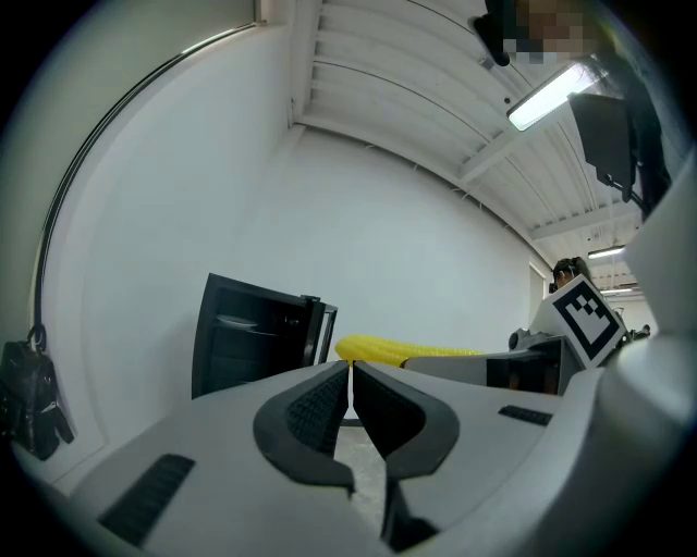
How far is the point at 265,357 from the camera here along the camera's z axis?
771 mm

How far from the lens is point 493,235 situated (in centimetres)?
180.8

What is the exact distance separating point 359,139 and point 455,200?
4.392 ft

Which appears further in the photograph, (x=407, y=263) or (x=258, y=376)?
(x=407, y=263)

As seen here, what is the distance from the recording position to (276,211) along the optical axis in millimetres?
1222

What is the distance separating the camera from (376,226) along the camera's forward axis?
140.9cm

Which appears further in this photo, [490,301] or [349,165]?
[490,301]

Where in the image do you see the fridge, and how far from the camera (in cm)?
(252, 343), 73.7 cm

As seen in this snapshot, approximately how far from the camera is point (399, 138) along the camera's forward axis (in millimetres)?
1436

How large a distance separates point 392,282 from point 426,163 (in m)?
1.405

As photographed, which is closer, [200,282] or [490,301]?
[200,282]

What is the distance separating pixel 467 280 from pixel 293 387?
6.626 feet

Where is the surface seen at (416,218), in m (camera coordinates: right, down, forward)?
(0.669, -0.606, 1.525)

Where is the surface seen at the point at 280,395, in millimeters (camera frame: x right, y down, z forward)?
(-31, 52, 61)

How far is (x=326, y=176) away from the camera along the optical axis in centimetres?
136.4

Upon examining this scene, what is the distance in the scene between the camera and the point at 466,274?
62.80 inches

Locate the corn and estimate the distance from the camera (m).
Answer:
[404,351], 0.137 m

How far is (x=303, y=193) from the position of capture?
1.296m

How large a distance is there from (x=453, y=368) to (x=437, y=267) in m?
1.626
